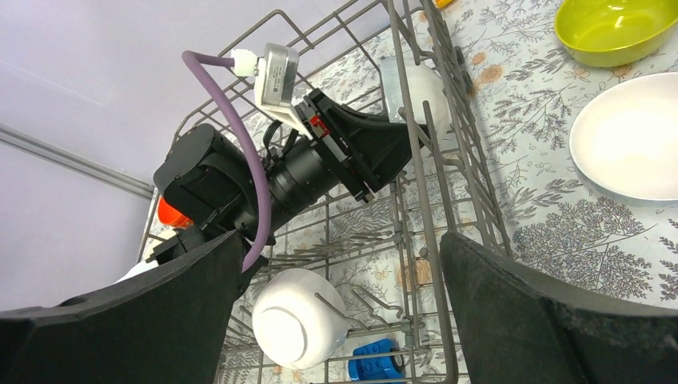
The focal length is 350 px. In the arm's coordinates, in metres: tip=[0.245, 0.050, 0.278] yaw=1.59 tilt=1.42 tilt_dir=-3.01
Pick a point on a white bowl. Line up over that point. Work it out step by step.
White bowl: at (300, 330)
Where the gripper would land: (502, 322)
Offset right in the picture ≈ -0.171 m
Offset up in the picture ≈ -0.006 m
Picture right, in the arm's axes = (cos(yaw), sin(yaw)) = (cos(1.59), sin(1.59)) = (-0.019, 1.000)
Picture up, in the arm's axes = (-sin(yaw), cos(yaw)) = (-1.000, -0.019)
Move = offset right × picture right + offset up × picture up = -0.171 × (-0.019, 1.000) + (-0.006) × (-1.000, -0.019) = (0.009, -0.171) m
Target = tip + move = (0.245, 0.050) + (0.009, -0.171) = (0.254, -0.121) m
Distance to move = √(0.009² + (-0.171)²) = 0.171 m
Lined up to begin with (within 0.02 m)? 0.171 ≥ 0.02, so no
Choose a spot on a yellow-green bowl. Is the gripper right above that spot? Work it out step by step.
Yellow-green bowl: at (611, 31)
Where the gripper would land: (502, 322)
Offset right in the picture ≈ 0.183 m
Offset up in the picture ≈ 0.297 m
Picture right, in the arm's axes = (cos(yaw), sin(yaw)) = (cos(1.59), sin(1.59)) = (-0.019, 1.000)
Picture up, in the arm's axes = (-sin(yaw), cos(yaw)) = (-1.000, -0.019)
Move = offset right × picture right + offset up × picture up = 0.183 × (-0.019, 1.000) + 0.297 × (-1.000, -0.019) = (-0.300, 0.177) m
Target = tip + move = (0.245, 0.050) + (-0.300, 0.177) = (-0.055, 0.227) m
Distance to move = √((-0.300)² + 0.177²) = 0.348 m
Lined up (within 0.02 m)? 0.348 ≥ 0.02, so no
